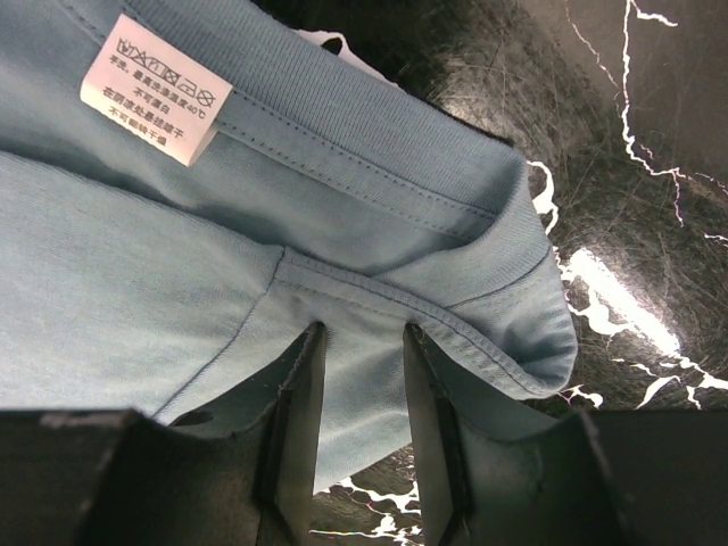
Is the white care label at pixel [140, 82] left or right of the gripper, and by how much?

left 0.05 metres

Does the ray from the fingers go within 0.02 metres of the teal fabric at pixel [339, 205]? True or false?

false

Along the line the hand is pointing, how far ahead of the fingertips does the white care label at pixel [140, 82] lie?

roughly 0.01 metres

